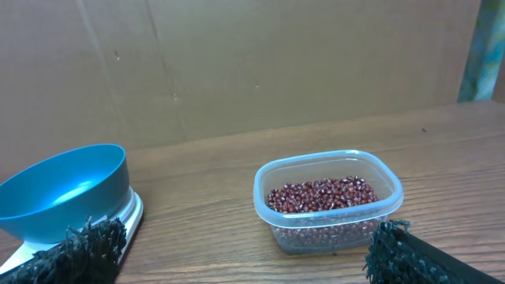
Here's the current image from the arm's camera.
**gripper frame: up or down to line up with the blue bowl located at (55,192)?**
down

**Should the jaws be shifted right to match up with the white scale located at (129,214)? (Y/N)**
N.

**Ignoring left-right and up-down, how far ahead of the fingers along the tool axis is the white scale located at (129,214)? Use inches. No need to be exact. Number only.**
9

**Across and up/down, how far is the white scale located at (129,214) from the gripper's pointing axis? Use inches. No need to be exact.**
left: 7 / down: 7

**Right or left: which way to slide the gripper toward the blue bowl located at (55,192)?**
left

